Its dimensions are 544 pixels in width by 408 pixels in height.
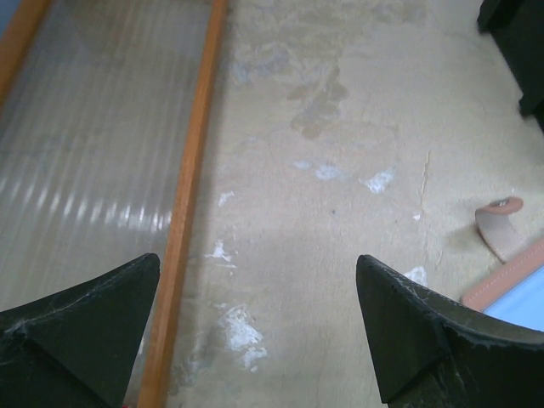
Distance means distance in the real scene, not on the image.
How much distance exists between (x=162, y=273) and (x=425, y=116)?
215mm

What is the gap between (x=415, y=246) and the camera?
0.685 feet

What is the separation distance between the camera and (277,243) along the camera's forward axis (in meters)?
0.214

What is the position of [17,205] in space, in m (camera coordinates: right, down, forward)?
(-0.182, -0.001, 0.230)

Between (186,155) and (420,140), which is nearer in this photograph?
(186,155)

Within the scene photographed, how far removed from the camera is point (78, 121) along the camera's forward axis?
0.261 m

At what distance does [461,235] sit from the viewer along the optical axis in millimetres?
210

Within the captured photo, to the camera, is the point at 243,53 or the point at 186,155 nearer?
the point at 186,155

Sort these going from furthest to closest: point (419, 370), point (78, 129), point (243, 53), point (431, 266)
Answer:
point (243, 53)
point (78, 129)
point (431, 266)
point (419, 370)

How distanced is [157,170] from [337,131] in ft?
0.443

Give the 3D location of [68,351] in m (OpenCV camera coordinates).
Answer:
(-0.053, 0.037, 0.083)

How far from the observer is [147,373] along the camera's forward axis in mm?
162

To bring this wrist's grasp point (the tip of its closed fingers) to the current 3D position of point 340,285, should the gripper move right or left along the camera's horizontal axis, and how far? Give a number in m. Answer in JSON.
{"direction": "right", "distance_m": 0.047}

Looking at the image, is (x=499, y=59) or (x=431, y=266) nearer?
(x=431, y=266)

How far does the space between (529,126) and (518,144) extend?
19mm

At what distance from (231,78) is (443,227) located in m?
0.197

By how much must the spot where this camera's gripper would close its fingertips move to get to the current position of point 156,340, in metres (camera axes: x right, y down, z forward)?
(-0.053, 0.043, 0.019)

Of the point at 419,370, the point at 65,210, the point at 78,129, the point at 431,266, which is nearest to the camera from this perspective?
the point at 419,370

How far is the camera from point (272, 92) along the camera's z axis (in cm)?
26.5

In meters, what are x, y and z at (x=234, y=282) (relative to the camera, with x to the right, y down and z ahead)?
(-0.026, 0.047, 0.205)

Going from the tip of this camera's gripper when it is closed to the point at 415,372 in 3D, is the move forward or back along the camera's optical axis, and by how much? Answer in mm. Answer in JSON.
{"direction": "back", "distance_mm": 60}

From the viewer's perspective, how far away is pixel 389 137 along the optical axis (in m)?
0.243

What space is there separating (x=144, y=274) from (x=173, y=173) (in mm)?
121

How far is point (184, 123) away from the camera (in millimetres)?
256

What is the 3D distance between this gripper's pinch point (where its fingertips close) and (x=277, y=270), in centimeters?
6.1

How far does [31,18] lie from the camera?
0.951ft
